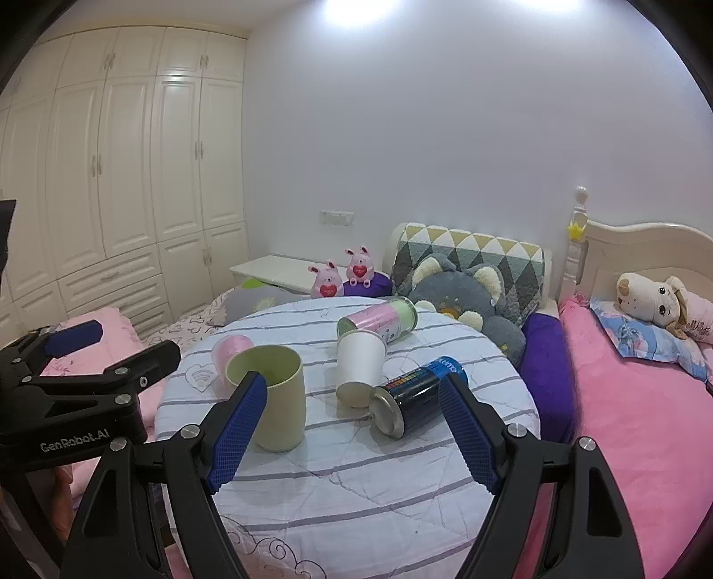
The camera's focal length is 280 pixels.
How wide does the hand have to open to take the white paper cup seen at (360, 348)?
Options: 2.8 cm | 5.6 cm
5.6 cm

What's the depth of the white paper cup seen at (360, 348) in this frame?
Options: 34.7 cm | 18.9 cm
34.7 cm

